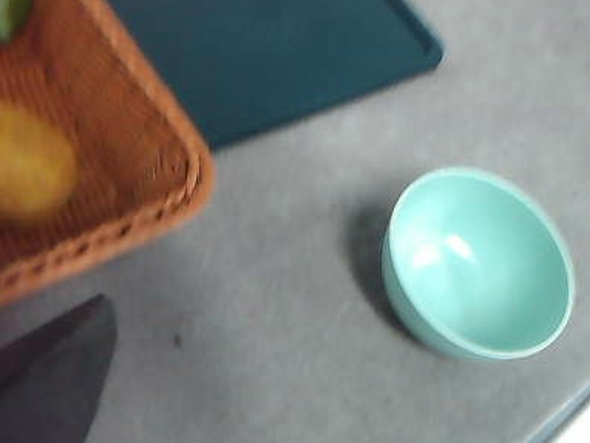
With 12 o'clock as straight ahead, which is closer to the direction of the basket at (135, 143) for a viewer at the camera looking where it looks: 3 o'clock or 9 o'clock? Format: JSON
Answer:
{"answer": "9 o'clock"}
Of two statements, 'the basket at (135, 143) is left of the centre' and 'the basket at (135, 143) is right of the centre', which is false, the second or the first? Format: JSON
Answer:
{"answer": "the second"}
